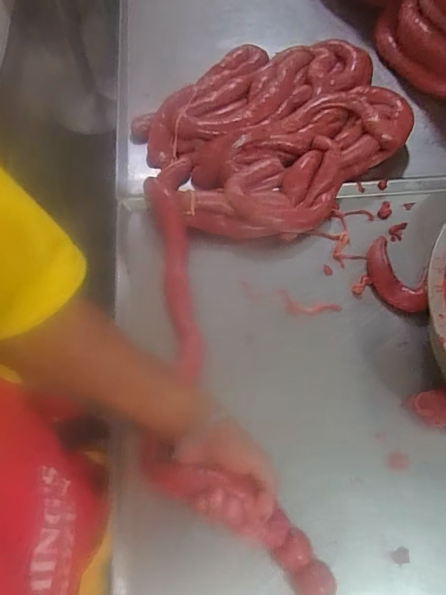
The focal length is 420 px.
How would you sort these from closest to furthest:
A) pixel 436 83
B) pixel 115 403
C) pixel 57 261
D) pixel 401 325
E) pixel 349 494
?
1. pixel 57 261
2. pixel 115 403
3. pixel 349 494
4. pixel 401 325
5. pixel 436 83

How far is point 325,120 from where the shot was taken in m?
0.671

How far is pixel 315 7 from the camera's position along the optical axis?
0.923 m

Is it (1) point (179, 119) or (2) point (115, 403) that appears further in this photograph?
(1) point (179, 119)

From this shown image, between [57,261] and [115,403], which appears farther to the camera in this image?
[115,403]

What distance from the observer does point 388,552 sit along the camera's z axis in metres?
0.429

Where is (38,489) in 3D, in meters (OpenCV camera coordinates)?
(-0.112, 0.116, 0.255)

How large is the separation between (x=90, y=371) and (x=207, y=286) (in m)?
0.221

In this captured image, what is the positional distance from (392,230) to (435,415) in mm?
266

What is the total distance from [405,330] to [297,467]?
22.5 centimetres

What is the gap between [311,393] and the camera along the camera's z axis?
19.83 inches

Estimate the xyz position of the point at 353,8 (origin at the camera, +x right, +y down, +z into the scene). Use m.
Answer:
(0.279, -0.615, 0.902)

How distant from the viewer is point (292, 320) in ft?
1.790

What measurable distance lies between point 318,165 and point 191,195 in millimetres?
194

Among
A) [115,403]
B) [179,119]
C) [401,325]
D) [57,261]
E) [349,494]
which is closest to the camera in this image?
[57,261]

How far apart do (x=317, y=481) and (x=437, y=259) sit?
0.895ft

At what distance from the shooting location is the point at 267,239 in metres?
0.589

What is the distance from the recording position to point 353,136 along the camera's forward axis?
649 millimetres

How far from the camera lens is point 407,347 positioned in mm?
533

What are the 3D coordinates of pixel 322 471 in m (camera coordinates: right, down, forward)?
(0.110, 0.193, 0.468)

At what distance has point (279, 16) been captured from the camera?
3.063 feet

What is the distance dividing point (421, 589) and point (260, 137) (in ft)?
1.941

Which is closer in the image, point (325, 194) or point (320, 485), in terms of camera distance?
point (320, 485)
